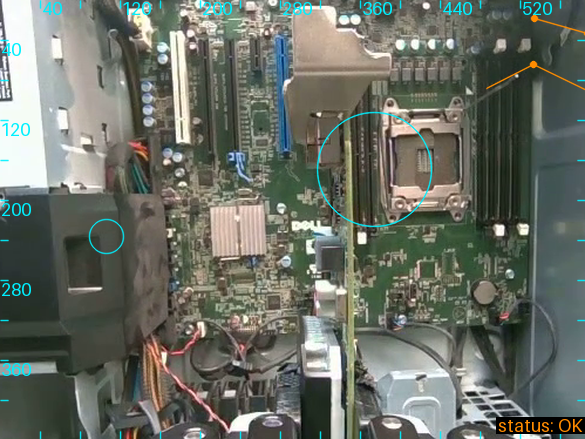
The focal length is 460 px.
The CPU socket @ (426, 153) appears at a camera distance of 38.4 centimeters.
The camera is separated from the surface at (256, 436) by 9.7 centimeters.
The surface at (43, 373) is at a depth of 25.4 centimeters.
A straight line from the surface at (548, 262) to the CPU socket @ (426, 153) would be 13.2 centimeters long.
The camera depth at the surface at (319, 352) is 12.9 centimeters.
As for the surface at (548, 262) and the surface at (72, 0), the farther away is the surface at (548, 262).
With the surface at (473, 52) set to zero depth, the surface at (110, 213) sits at -11.1 centimeters.
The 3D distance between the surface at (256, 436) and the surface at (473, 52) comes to 36.9 centimeters.
